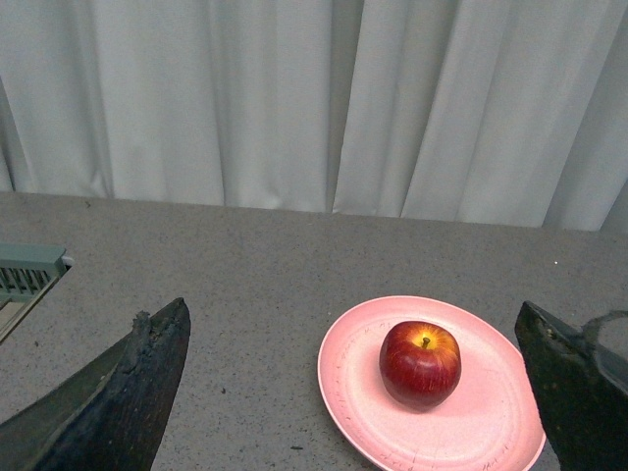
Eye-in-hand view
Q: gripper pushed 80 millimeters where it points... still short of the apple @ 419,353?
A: Yes
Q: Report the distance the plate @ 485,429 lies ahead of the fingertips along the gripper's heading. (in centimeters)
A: Roughly 15.4 centimeters
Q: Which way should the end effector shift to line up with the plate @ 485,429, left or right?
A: Right
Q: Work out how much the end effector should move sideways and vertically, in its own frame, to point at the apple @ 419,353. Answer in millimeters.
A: Right 88 millimeters and down 203 millimeters
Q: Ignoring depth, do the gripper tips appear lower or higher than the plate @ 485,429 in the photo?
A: Higher
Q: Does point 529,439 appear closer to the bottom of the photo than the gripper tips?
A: Yes
